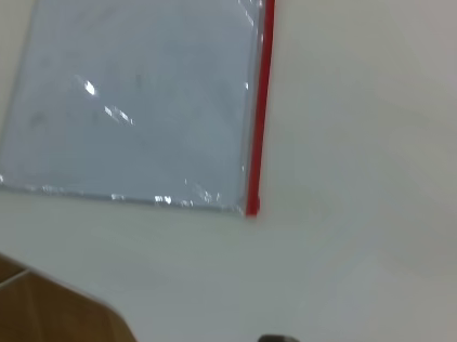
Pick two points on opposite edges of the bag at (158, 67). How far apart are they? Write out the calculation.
Actual size ~ 23.1 cm
Opposite edges: (20, 56), (267, 76)
Size in pixels = sqrt((267 - 20)**2 + (76 - 56)**2) = 248 px
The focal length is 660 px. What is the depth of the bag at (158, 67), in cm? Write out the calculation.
Distance from the camera = focal length * actual size / size in pixels = 660 * 23.1 / 248 = 61.5 cm
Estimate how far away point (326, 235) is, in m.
0.536
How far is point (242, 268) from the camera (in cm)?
52.9
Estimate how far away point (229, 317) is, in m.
0.515
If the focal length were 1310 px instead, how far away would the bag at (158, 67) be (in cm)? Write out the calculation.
Distance from the camera = focal length * actual size / size in pixels = 1310 * 23.1 / 248 = 122.0 cm
